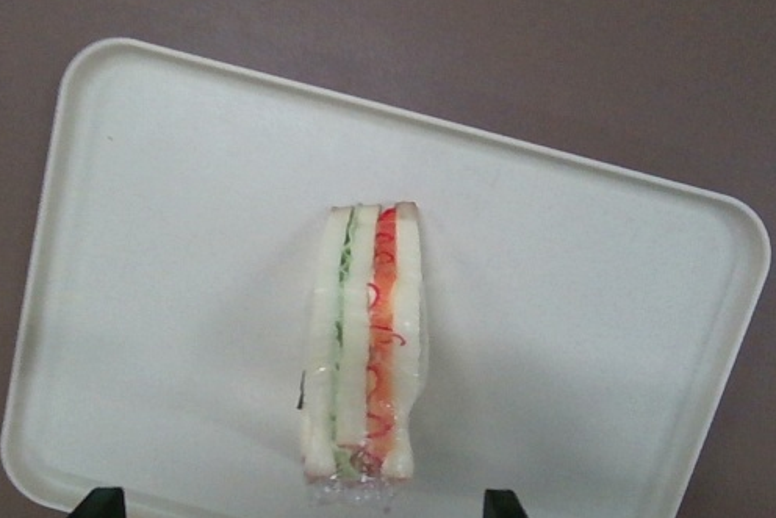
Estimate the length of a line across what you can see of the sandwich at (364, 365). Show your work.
True size ≈ 13.8 cm
Edges: (349, 486), (386, 206)
Apparent size = √((386 − 349)² + (486 − 206)²) = 282 px
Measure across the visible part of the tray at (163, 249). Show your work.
True size ≈ 38.2 cm
Edges: (32, 258), (705, 437)
Apparent size = √((705 − 32)² + (437 − 258)²) = 696 px
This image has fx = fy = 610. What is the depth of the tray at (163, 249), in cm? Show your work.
Distance = focal length × true size / apparent size = 610 × 38.2 / 696 = 33.5 cm
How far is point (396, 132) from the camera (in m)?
0.314
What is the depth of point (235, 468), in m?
0.348
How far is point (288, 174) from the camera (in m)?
0.320
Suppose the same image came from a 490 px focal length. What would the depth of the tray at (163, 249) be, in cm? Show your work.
Distance = focal length × true size / apparent size = 490 × 38.2 / 696 = 26.9 cm
